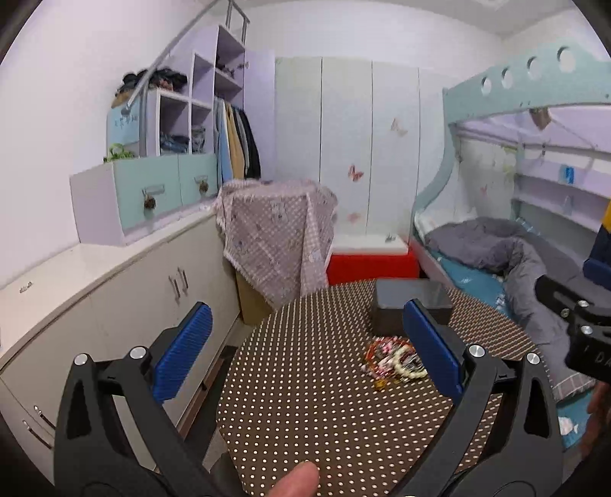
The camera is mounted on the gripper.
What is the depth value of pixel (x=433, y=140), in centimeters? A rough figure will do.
Approx. 158cm.
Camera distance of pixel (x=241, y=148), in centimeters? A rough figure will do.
Approx. 141cm.
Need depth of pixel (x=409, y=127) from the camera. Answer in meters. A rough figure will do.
Approx. 1.58m.
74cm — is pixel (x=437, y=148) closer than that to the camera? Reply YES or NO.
NO.
